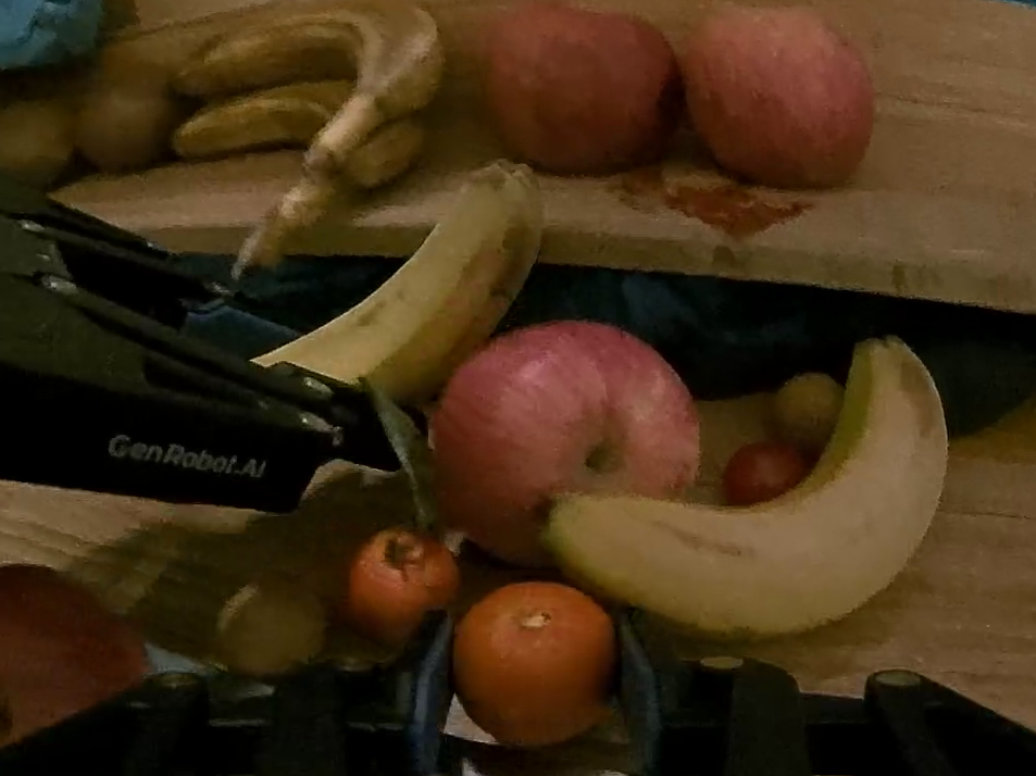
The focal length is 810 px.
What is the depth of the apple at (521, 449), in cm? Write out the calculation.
Real span ≈ 6.4 cm
Endpoints: (437, 493), (675, 372)
Span in pixels = √((675 - 437)² + (493 - 372)²) = 267 px
Distance from the camera = focal length · real span / span in pixels = 810 · 6.4 / 267 = 19.4 cm
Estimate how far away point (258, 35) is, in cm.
29.8
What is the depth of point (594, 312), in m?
0.248
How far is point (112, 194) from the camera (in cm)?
31.7
